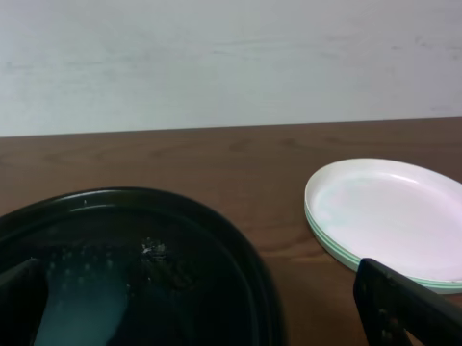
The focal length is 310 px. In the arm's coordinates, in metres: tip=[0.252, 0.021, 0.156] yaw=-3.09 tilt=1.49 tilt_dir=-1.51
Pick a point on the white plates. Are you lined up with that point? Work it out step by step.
White plates: pixel (411, 220)
Where the gripper would land, going straight down: below the picture
Gap right in the picture ~ 0.215 m
Gap up in the picture ~ 0.200 m
Picture right, in the arm's axes = (cos(yaw), sin(yaw)) = (cos(-3.09), sin(-3.09)) = (-0.999, -0.052)
Picture up, in the arm's axes = (-sin(yaw), cos(yaw)) = (0.052, -0.999)
Move = gap right * picture right + gap up * picture up = 0.215 * (-0.999, -0.052) + 0.200 * (0.052, -0.999) = (-0.204, -0.211) m
New position = tip + move = (0.252, 0.021) + (-0.204, -0.211) = (0.048, -0.190) m
Distance to move = sqrt((-0.204)**2 + (-0.211)**2) = 0.293 m
Lined up (within 0.02 m)? 0.293 >= 0.02, so no
